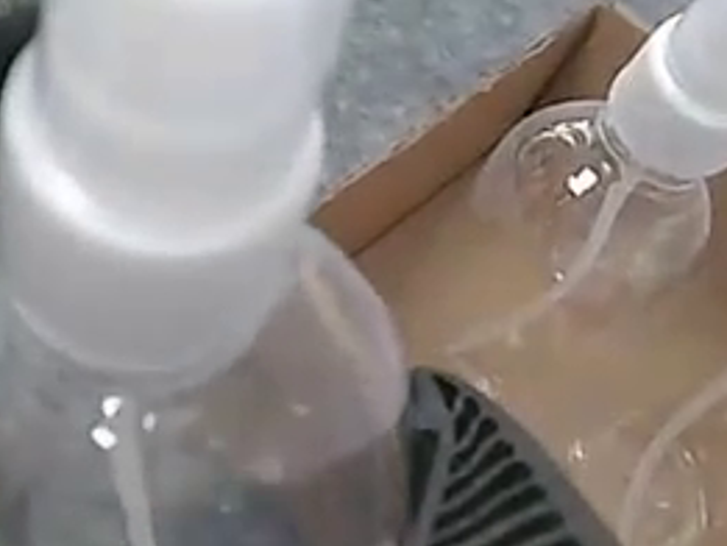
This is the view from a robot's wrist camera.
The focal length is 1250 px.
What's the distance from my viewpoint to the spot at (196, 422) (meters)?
About 0.106 meters.
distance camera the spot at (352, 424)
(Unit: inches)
About 4.5 inches.
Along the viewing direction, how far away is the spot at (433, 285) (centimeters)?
About 35.9 centimeters.
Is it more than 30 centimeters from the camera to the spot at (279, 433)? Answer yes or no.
No.
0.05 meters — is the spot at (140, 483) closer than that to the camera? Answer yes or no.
No.
